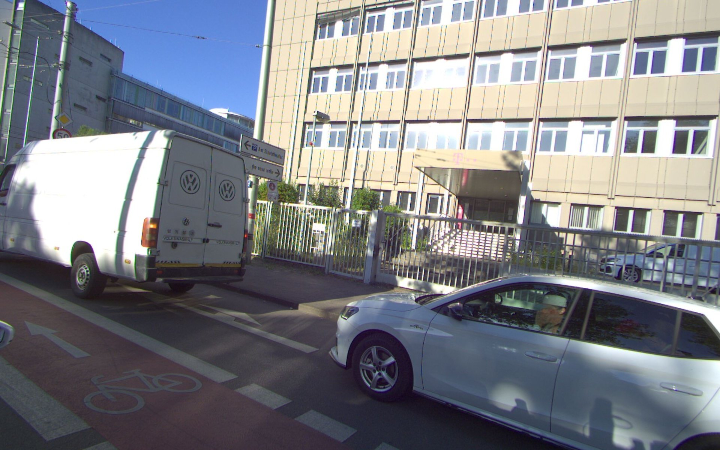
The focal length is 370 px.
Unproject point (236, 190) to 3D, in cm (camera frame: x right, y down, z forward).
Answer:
(-216, -75, 640)

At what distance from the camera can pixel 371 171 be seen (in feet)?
97.1

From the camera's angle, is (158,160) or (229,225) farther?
(229,225)

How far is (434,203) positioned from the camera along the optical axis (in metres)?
32.1

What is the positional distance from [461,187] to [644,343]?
19603 mm

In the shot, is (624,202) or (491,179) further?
(624,202)

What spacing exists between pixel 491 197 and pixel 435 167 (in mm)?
10487

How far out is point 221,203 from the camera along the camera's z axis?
610cm

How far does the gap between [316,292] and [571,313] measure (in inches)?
236

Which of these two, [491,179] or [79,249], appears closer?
[79,249]

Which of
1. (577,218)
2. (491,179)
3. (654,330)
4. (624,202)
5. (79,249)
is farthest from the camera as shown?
(577,218)

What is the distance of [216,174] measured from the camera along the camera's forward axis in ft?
19.8

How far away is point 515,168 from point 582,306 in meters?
14.0

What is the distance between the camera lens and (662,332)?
2.88 m

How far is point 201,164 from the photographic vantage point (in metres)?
5.74

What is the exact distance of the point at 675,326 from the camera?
9.25 feet

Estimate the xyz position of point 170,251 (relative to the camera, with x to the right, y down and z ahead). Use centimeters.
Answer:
(-275, 23, 532)

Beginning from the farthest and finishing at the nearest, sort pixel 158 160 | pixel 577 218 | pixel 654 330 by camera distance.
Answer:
1. pixel 577 218
2. pixel 158 160
3. pixel 654 330

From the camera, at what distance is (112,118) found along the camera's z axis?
197ft

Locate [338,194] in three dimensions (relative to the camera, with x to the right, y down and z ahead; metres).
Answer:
(-1.91, -3.27, 30.71)

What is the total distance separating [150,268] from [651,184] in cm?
2618

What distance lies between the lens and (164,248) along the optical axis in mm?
5236

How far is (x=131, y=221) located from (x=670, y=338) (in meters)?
6.18
